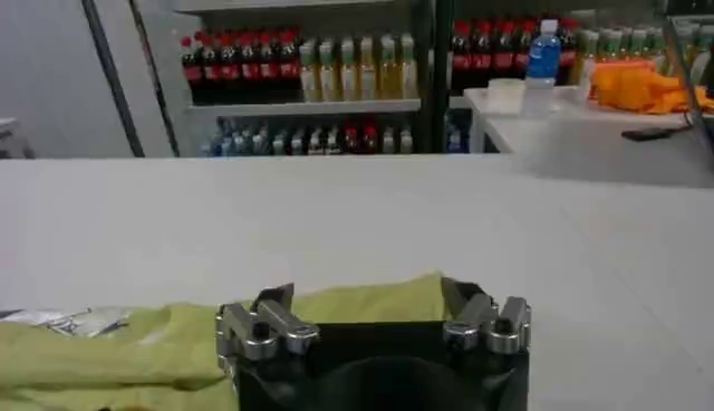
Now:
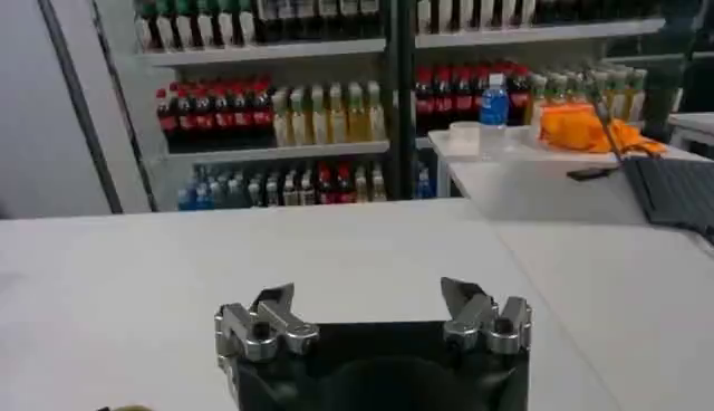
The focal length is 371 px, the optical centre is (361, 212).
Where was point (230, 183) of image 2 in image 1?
[254, 139]
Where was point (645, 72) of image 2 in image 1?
[712, 29]
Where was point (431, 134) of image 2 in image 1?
[467, 92]
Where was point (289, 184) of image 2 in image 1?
[314, 142]
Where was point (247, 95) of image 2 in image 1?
[274, 46]
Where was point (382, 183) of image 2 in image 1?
[410, 144]
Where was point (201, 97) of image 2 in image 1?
[226, 47]
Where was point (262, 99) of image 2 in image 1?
[290, 51]
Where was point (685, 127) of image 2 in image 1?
out of view
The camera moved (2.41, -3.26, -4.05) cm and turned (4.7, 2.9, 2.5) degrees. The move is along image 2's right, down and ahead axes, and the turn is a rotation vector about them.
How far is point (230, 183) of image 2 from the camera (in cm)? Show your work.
Match in image 1: (254, 139)
Lens distortion: small
With the camera's turn undone = (254, 139) rotated by (-4.7, -2.9, -2.5) degrees = (232, 174)
Parallax in y = 174 − 183 = -9 px, too small to triangulate
Estimated depth ≈ 149.0 cm
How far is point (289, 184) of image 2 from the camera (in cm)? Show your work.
Match in image 1: (314, 142)
Lens distortion: small
With the camera's turn undone = (314, 142) rotated by (-4.7, -2.9, -2.5) degrees = (293, 175)
Parallax in y = 175 − 184 = -9 px, too small to triangulate
Estimated depth ≈ 148.1 cm
